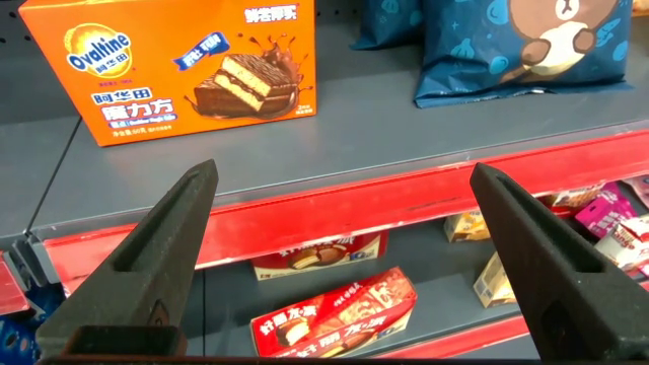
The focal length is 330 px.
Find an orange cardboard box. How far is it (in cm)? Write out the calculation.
Location: (172, 66)
Endpoints: (55, 73), (316, 73)
Size in pixels = 316 - 55 = 261 px
Real size ~ 18.3 cm
Distance = focal length * real size / size in pixels = 330 * 18.3 / 261 = 23.1 cm
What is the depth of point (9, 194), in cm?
22.7
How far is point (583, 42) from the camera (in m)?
0.28
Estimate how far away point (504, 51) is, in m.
0.28
